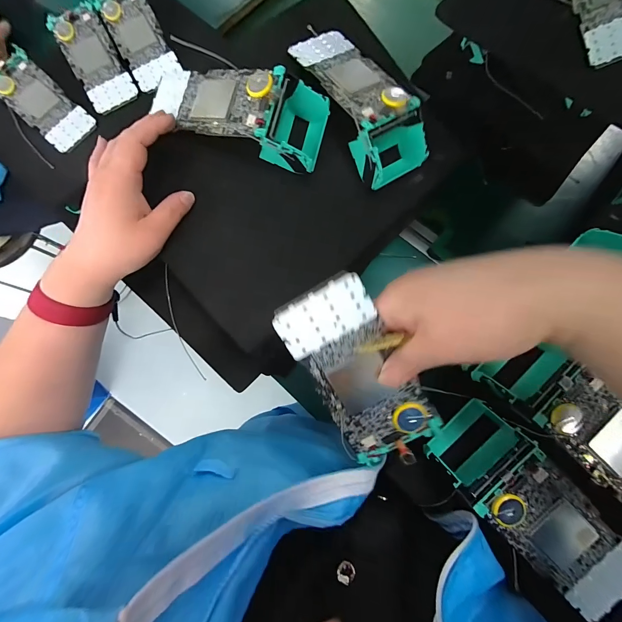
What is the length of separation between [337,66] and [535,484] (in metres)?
0.417

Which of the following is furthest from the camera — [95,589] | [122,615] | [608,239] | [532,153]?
[532,153]

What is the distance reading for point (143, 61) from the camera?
1.359ft

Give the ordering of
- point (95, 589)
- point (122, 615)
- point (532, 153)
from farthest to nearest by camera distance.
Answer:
point (532, 153) > point (95, 589) > point (122, 615)

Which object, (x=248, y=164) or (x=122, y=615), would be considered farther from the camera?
(x=248, y=164)

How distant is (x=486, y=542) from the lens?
0.714 feet

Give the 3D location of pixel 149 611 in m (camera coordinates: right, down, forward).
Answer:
(-0.081, 0.151, 0.145)

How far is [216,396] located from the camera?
4.099ft

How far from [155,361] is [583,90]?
138.4 centimetres

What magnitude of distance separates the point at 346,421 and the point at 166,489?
14.6 cm

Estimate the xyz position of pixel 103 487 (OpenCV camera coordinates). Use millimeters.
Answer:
(-145, 124, 202)

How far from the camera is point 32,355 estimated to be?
10.02 inches

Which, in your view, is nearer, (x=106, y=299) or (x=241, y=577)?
(x=241, y=577)

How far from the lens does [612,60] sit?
0.292 meters

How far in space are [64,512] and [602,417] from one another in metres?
0.388

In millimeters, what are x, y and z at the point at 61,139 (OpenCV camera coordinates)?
(-352, -243, 406)

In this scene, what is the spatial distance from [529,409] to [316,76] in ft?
1.192

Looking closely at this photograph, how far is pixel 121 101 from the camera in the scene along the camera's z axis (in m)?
0.418

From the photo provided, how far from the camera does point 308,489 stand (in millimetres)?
208

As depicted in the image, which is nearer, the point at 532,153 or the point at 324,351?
the point at 324,351

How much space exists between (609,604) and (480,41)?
601 millimetres

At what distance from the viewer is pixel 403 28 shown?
1.919ft

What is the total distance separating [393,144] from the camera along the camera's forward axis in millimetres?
320
